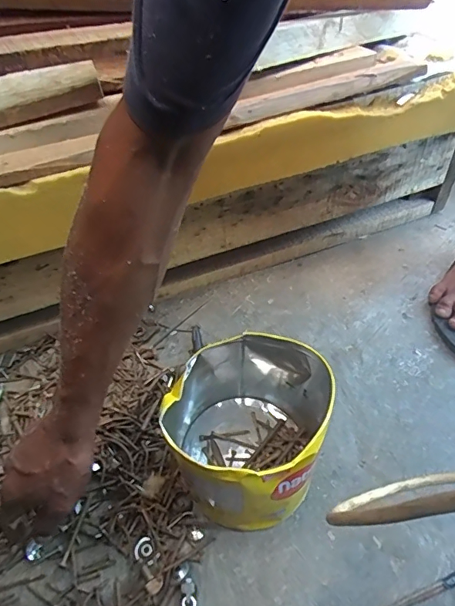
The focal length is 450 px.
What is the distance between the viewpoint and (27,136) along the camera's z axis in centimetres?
53.4

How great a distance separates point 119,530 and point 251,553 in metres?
0.138

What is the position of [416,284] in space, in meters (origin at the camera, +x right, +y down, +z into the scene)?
(0.283, -0.029, 0.696)

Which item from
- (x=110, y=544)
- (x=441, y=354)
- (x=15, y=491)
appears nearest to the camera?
(x=15, y=491)

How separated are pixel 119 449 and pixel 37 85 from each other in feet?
1.469

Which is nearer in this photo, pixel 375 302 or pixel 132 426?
pixel 132 426

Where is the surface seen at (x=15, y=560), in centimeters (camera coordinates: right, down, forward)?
(-22.0, 26.4, 47.1)

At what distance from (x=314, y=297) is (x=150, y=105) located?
1.587 feet

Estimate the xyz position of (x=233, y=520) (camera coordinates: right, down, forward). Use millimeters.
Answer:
(5, 229, 495)

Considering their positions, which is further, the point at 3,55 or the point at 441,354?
the point at 441,354

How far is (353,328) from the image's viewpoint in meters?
0.650

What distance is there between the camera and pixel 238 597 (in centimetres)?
45.6

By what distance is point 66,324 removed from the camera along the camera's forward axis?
1.138 ft

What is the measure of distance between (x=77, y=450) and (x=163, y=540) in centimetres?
16.1

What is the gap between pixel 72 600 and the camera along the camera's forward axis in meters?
0.453

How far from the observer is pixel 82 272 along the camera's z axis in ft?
1.031

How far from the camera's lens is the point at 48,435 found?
15.66 inches

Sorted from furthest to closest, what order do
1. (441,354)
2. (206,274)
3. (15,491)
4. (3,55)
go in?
1. (206,274)
2. (441,354)
3. (3,55)
4. (15,491)

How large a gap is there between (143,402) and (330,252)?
0.382 m

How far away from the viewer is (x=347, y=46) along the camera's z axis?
2.069ft

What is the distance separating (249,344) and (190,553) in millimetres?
223

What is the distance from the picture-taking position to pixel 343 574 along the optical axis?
46.4 centimetres

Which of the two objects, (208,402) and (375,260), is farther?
(375,260)
